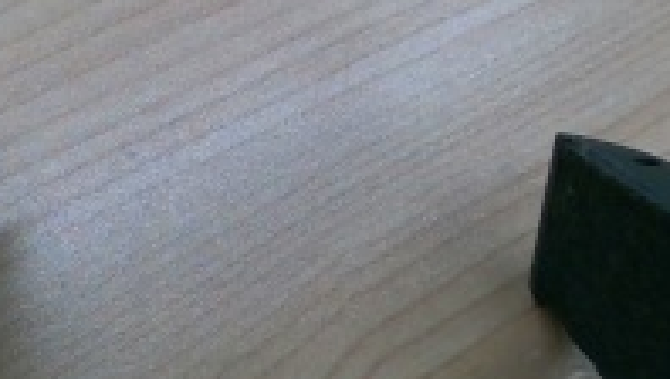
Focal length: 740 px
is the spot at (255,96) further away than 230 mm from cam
no

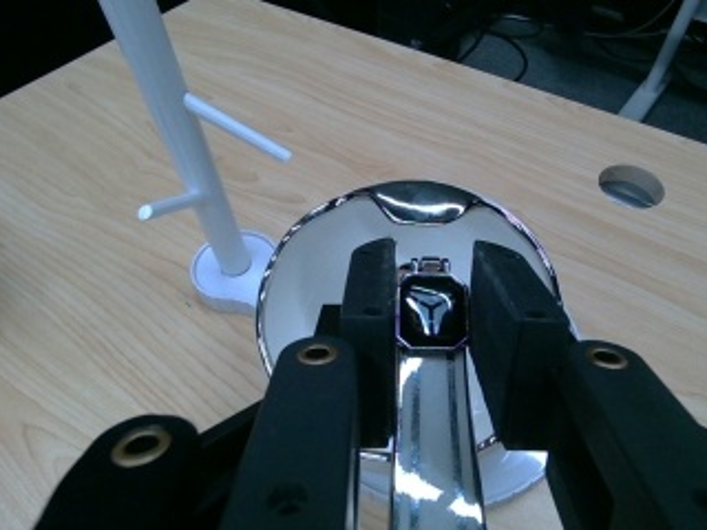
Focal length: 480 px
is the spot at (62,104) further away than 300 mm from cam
yes

